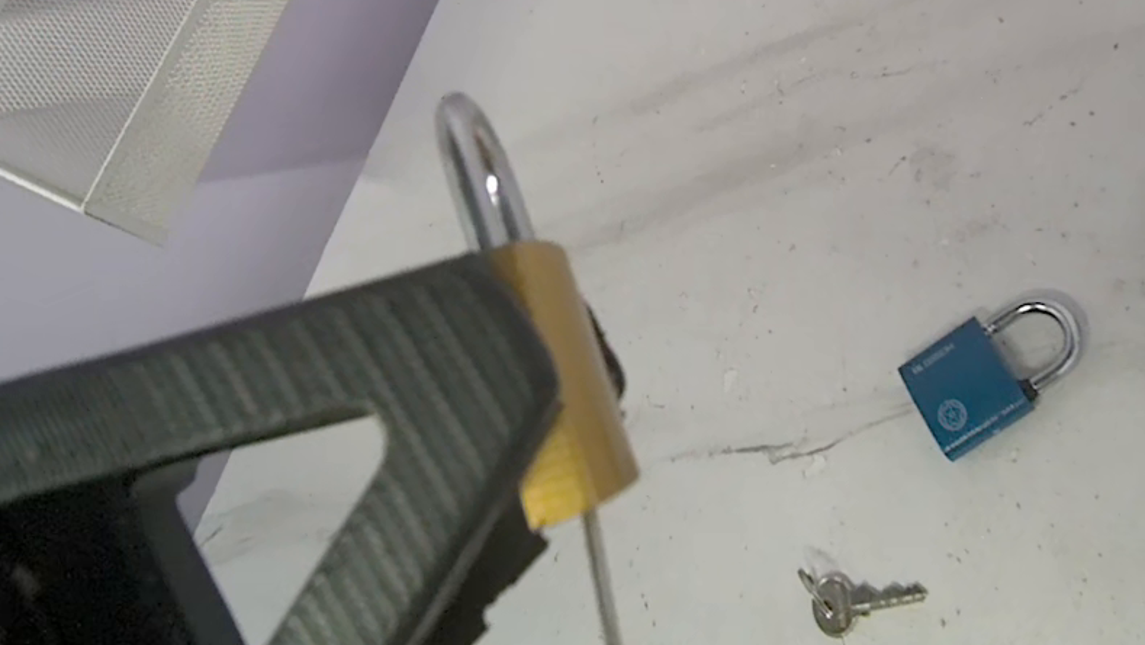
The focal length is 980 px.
In a selfie-style mirrored version of this photo, is the blue padlock on the left side?
yes

Would panning the wrist camera slightly right bring the blue padlock nearer the image centre?
yes

Which has less clearance from the photo's bottom edge, the blue padlock or the key located at x=848, y=597?
the key

Would the key located at x=848, y=597 get closer to the centre if the camera's view shifted right?
yes

